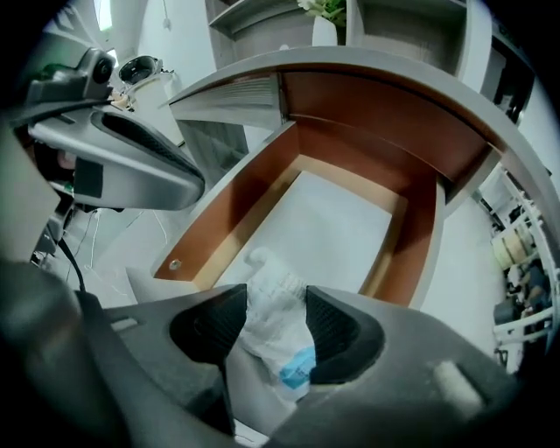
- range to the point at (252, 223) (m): 0.155
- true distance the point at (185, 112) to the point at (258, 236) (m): 0.466
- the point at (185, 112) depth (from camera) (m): 0.287
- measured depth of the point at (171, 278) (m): 0.109
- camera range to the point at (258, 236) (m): 0.135
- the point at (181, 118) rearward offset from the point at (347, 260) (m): 0.232
